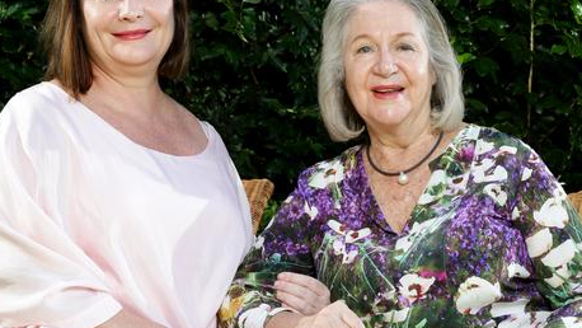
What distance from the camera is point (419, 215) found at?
2850 millimetres

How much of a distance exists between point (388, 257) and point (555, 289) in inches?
16.4

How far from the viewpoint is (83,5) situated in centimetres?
295

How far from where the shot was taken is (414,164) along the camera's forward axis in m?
2.97

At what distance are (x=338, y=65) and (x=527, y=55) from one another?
1.18m

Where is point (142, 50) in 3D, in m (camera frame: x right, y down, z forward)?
(-0.38, -0.30, 2.92)

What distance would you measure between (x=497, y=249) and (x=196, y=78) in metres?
1.70

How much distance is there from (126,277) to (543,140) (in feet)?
6.49

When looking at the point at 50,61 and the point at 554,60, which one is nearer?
the point at 50,61

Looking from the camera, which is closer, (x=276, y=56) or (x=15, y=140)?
(x=15, y=140)

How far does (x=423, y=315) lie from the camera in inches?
110

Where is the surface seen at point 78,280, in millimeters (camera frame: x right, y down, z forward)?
(-502, 274, 2659)

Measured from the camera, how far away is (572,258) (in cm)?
272

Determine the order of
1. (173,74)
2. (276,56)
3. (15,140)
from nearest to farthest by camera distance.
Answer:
(15,140) → (173,74) → (276,56)

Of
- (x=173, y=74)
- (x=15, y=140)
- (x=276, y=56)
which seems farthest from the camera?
(x=276, y=56)

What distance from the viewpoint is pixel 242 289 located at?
2966mm

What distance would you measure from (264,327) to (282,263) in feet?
0.76

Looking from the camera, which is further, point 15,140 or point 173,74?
point 173,74

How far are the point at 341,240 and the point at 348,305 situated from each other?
0.56 feet

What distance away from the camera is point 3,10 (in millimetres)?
3891

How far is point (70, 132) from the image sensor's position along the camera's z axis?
2.80 m

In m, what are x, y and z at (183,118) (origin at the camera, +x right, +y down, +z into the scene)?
(-0.30, -0.13, 3.17)

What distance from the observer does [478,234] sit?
2.78 m
